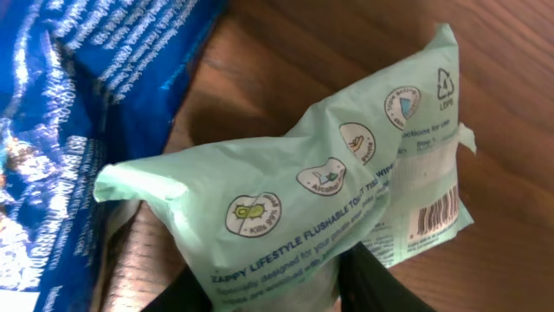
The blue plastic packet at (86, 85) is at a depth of 0.059 meters.
